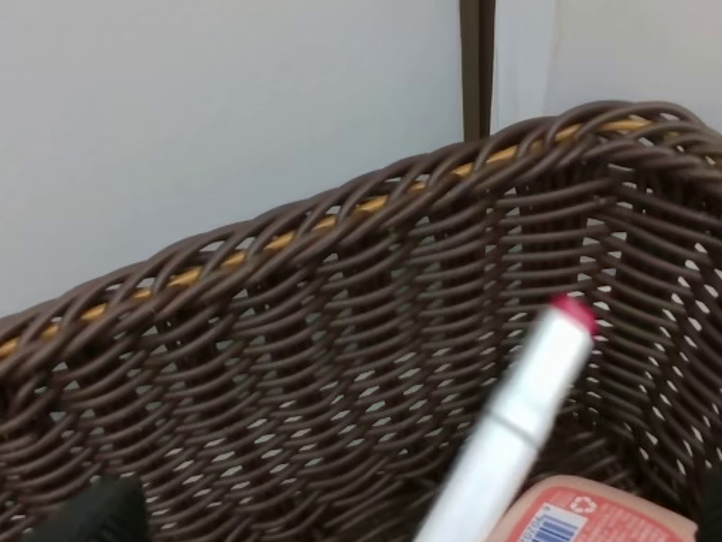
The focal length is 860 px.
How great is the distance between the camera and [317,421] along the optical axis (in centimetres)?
23.2

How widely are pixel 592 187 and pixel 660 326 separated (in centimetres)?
4.3

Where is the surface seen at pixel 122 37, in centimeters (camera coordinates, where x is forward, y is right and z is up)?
(20.1, -5.4, 5.3)

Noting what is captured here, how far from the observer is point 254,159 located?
0.241 metres

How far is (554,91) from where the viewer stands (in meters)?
0.217

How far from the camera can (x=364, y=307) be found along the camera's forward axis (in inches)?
8.57

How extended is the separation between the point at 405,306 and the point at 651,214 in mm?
67

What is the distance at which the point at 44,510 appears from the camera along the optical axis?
21.9 cm

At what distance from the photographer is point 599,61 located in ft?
0.703

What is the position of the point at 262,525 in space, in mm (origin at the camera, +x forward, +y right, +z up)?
(241, -28, -71)

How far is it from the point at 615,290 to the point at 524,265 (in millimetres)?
27

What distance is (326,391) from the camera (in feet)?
0.749

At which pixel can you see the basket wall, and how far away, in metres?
(290,331), 0.214 metres

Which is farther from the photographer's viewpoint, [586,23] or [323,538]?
[323,538]

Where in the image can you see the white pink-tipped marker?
(501, 466)

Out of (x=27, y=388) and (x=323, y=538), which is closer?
(x=27, y=388)

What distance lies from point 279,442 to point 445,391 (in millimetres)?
49

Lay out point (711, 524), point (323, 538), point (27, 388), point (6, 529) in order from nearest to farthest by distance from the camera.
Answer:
1. point (711, 524)
2. point (27, 388)
3. point (6, 529)
4. point (323, 538)

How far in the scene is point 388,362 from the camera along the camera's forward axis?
9.05 inches
